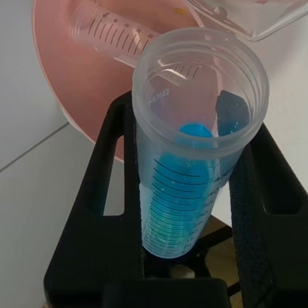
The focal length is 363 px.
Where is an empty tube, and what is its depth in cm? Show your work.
Pixel: (109, 31)
Edges: (101, 51), (119, 15)
Size in the image = √((119 − 101)² + (51 − 15)²) = 40 px
Real size ≈ 2.8 cm
Depth = focal length × real size / size in the image = 363 × 2.8 / 40 = 25.4 cm
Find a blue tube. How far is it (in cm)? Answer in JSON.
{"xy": [188, 169], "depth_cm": 9.6}
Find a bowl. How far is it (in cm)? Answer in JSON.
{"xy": [64, 57], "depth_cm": 27.8}
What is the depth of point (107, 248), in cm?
7.2
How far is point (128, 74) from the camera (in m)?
0.301
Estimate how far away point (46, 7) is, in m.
0.246
